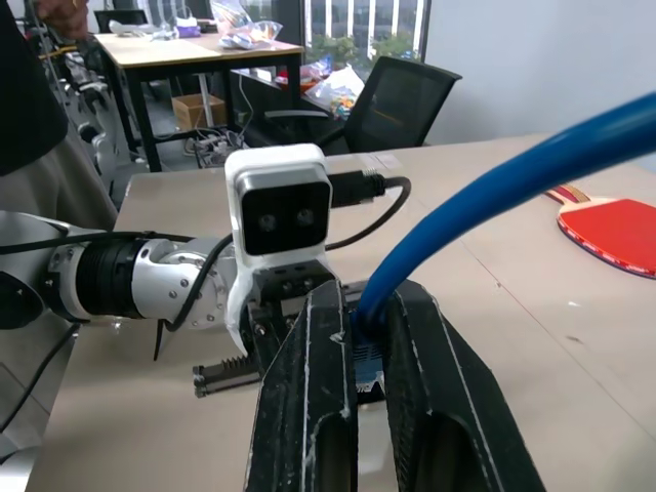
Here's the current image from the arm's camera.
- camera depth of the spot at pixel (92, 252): 267 mm
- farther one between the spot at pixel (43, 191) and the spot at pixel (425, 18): The spot at pixel (425, 18)
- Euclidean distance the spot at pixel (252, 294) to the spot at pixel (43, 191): 620 mm
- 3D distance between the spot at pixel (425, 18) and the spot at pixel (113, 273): 1466 mm
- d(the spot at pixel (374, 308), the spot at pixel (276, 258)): 127 mm
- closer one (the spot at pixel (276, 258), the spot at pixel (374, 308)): The spot at pixel (374, 308)
